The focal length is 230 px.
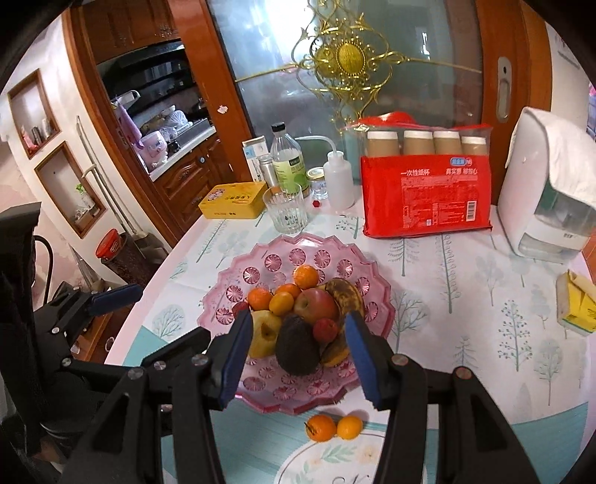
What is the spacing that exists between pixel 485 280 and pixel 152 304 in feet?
2.290

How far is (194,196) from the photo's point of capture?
1413 mm

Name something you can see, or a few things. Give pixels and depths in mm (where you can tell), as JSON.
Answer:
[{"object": "round table", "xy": [466, 283], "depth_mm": 321}, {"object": "frosted glass door", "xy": [395, 75]}]

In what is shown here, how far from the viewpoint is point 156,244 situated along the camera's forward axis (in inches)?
52.77

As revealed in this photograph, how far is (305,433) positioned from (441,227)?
41.4 centimetres

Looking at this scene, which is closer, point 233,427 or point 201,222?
point 233,427

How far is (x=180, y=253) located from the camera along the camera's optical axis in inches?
21.30

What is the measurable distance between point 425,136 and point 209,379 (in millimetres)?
428

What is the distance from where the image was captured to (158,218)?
1128mm

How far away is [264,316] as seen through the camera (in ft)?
0.998

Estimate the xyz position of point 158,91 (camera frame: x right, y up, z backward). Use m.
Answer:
(-1.204, 1.415, -1.286)

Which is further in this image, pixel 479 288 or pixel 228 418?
pixel 479 288

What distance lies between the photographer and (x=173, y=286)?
469 mm

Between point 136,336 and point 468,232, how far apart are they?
76.5 cm

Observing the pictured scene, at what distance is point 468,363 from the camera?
0.239m

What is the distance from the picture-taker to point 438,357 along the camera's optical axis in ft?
0.858

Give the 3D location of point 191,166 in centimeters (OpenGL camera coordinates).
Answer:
(-72.5, 60.6, -133.7)

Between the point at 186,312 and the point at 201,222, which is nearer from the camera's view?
the point at 186,312
